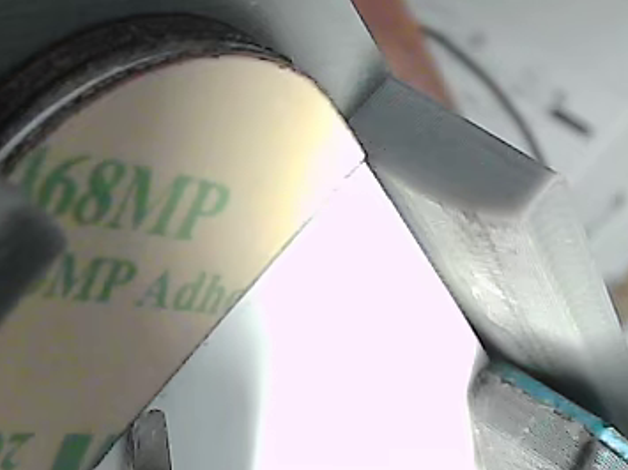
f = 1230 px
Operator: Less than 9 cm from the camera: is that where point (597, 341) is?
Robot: No
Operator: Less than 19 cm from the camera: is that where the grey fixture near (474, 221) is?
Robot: Yes
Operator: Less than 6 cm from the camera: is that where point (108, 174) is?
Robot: No
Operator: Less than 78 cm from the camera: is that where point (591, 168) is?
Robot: No
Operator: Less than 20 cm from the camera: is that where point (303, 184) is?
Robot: Yes
